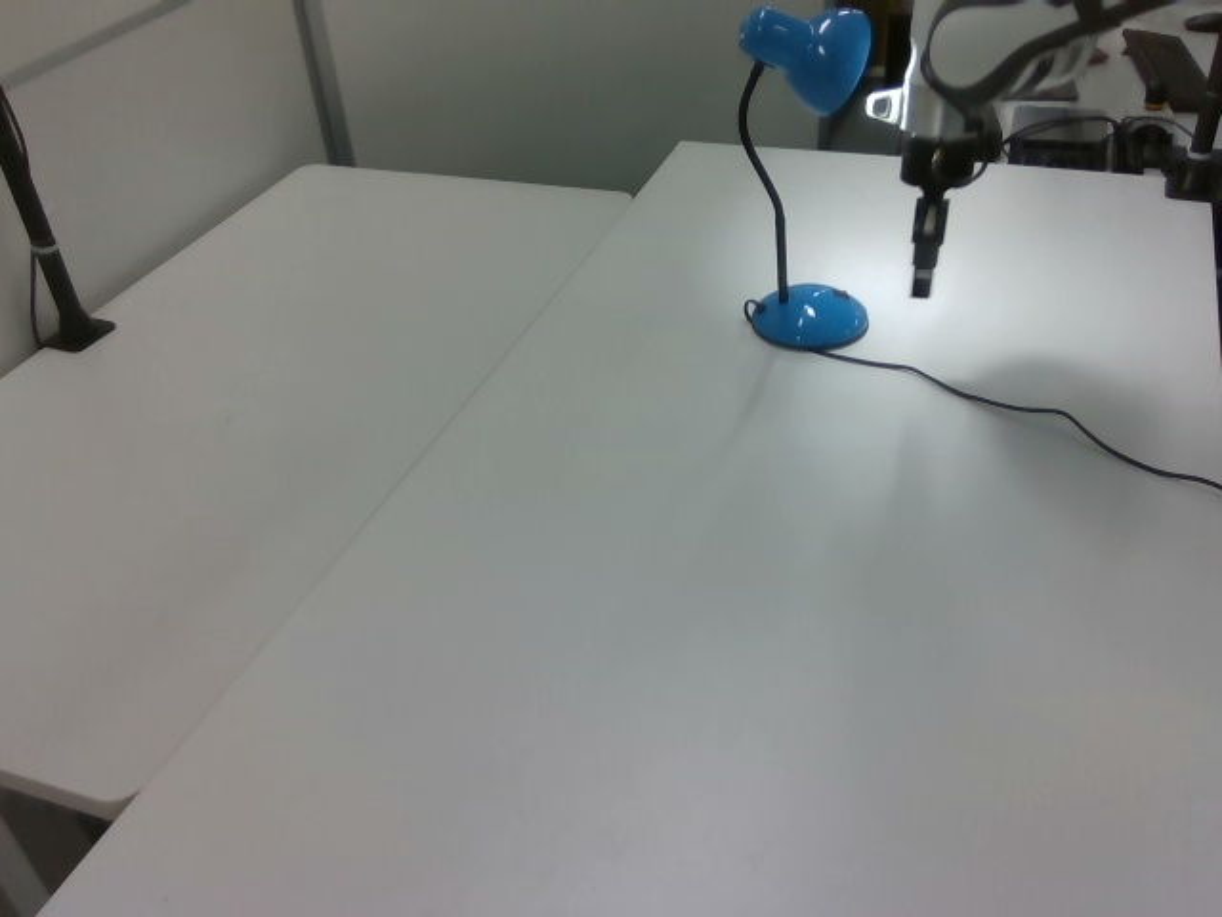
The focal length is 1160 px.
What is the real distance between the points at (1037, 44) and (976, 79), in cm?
5.8
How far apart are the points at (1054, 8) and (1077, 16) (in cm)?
2.0
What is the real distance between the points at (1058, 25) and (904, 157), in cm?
25.8
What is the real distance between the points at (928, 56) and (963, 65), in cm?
4.3
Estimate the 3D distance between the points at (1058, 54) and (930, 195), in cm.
19.3
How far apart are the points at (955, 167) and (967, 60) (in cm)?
18.0
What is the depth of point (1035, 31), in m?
0.98
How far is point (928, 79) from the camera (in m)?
1.15
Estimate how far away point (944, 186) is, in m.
1.20
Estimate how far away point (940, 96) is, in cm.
115.1
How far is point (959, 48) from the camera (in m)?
1.02
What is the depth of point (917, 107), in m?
1.17
